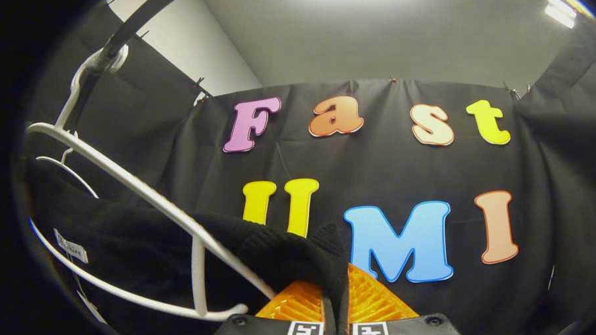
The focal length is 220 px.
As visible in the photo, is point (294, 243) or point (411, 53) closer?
point (294, 243)

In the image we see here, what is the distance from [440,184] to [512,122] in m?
0.56

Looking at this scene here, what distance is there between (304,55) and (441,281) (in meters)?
2.56

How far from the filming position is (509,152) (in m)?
0.51

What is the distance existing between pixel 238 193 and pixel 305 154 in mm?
313

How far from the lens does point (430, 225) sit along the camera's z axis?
0.53 metres

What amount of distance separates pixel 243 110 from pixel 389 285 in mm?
1059

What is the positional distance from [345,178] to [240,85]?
226.4 cm

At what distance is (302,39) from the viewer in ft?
6.37

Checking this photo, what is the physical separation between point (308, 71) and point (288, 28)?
2.319 ft

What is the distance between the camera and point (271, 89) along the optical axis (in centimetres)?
107.9

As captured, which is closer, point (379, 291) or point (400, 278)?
point (379, 291)

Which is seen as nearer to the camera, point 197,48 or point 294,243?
point 294,243

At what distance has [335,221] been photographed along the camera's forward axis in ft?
2.12

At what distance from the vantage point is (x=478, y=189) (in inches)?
20.28

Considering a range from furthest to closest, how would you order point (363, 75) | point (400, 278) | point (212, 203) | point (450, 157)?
point (363, 75) → point (212, 203) → point (450, 157) → point (400, 278)

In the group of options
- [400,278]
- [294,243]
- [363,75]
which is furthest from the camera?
[363,75]

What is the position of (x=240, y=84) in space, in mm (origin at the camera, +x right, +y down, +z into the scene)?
(-752, -1161, 2415)

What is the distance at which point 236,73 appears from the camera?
2312mm

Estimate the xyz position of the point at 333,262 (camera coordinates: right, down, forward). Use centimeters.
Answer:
(1.9, 6.4, 11.3)

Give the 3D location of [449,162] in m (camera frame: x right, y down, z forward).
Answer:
(0.519, -0.024, 0.599)

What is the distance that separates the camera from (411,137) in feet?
2.28

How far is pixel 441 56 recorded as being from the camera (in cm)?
163.4
